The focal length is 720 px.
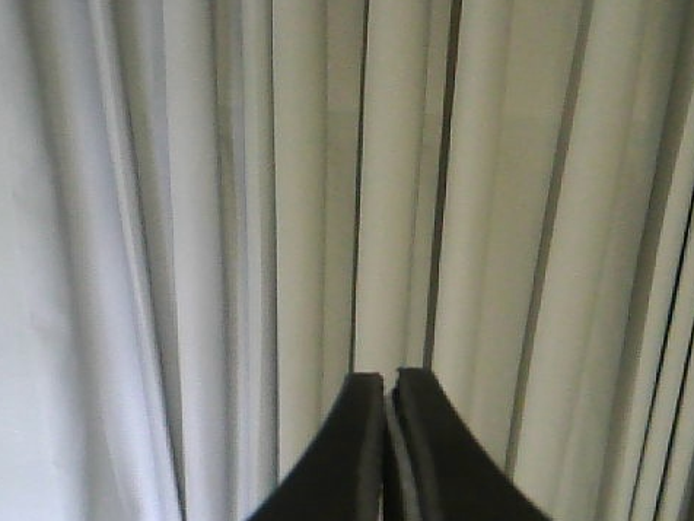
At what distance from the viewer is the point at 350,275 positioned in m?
1.001

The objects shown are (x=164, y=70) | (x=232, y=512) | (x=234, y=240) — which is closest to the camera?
(x=164, y=70)

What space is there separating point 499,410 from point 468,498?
102.6 cm

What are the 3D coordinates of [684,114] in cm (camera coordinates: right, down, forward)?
(40.6, -17.6, 84.9)

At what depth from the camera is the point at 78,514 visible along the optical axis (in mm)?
977

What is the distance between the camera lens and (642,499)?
1026 mm

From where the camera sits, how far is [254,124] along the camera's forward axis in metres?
0.876

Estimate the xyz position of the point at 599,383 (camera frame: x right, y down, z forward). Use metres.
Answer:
(0.362, 0.175, 1.020)

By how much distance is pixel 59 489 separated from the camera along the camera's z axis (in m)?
1.052

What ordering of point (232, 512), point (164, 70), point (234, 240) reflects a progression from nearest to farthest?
point (164, 70) < point (234, 240) < point (232, 512)

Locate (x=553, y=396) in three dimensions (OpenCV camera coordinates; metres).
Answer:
(0.287, 0.188, 0.995)

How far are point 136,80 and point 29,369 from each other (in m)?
0.413

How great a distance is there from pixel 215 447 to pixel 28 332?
0.304 meters

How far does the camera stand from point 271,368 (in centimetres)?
101.6

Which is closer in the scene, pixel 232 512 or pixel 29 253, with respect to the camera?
pixel 29 253

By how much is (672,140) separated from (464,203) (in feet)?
0.879

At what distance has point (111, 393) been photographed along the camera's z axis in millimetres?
1015

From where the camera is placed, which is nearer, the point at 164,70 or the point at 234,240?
the point at 164,70

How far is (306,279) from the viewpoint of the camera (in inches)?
37.36

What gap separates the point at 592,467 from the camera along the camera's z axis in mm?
1075

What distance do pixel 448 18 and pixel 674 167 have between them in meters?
0.331

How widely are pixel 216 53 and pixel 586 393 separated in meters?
0.681
